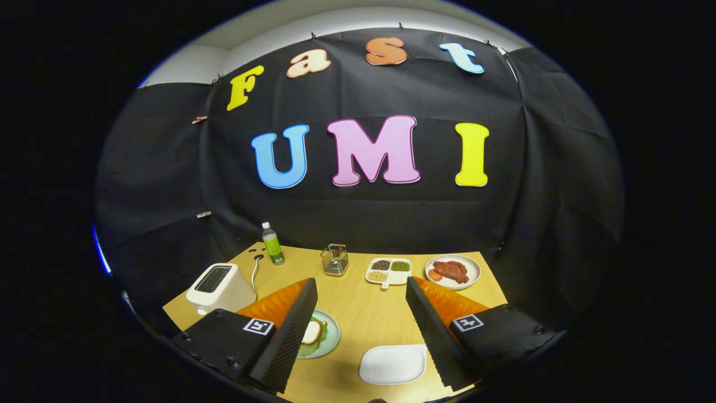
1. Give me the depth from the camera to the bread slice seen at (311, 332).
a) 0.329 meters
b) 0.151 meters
a
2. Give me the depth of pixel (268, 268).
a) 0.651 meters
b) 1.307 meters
a
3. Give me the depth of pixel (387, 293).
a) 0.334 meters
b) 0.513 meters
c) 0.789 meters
b
